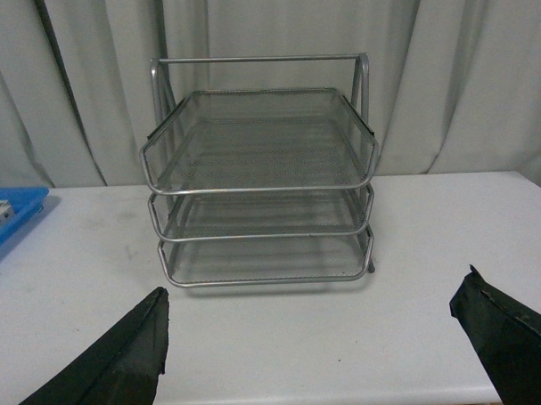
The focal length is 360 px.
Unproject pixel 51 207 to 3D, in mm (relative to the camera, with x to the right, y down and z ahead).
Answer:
(-422, 10, 677)

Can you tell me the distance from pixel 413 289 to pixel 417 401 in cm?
15.6

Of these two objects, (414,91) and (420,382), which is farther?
(414,91)

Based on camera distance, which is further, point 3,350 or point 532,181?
point 532,181

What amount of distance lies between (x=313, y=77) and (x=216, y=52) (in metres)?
0.177

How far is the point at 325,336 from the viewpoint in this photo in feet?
1.322

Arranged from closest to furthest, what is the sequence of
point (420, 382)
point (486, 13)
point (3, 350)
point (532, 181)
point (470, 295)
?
point (470, 295), point (420, 382), point (3, 350), point (486, 13), point (532, 181)

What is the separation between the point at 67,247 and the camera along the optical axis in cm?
56.4

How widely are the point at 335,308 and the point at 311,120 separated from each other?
38.4 centimetres

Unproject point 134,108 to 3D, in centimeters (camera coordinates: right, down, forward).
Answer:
(-24.0, -16.6, 62.5)

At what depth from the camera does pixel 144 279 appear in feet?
1.625

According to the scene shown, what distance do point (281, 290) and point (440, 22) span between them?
1.668ft

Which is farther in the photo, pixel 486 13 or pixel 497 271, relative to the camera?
pixel 486 13

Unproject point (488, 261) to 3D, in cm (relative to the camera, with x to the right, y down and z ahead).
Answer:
(31.8, 8.6, 51.1)

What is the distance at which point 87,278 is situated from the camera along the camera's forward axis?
0.502 meters

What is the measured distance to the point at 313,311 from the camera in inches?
17.16

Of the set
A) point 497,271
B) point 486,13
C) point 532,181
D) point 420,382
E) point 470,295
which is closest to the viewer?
point 470,295

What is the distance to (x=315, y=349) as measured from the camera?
0.388 metres

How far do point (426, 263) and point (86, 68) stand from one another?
635 millimetres

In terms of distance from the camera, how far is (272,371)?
0.365 m

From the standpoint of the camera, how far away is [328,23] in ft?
1.967

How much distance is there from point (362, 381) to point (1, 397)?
0.364 metres

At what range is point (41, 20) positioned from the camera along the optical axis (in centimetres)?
57.9
